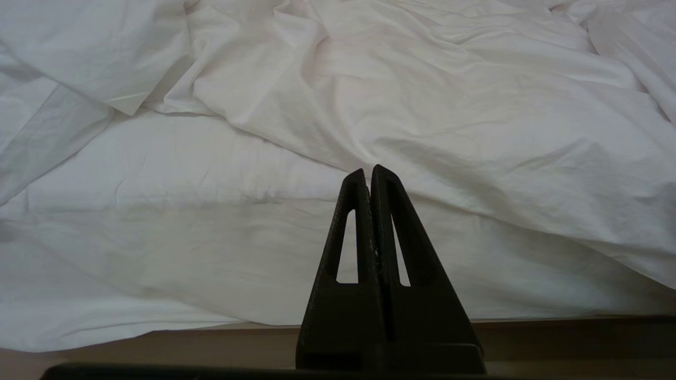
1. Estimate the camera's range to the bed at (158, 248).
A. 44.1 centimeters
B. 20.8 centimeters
A
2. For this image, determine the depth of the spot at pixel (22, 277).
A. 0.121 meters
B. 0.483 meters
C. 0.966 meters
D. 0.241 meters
B
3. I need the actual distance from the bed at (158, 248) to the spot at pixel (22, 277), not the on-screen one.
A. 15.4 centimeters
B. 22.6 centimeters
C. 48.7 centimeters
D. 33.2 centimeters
B
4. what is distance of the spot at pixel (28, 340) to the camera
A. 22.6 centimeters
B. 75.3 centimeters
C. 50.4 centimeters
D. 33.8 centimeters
C
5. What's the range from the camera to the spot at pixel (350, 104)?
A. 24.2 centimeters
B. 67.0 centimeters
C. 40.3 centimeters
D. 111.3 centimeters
C
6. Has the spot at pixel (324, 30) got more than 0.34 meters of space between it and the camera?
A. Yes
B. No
A
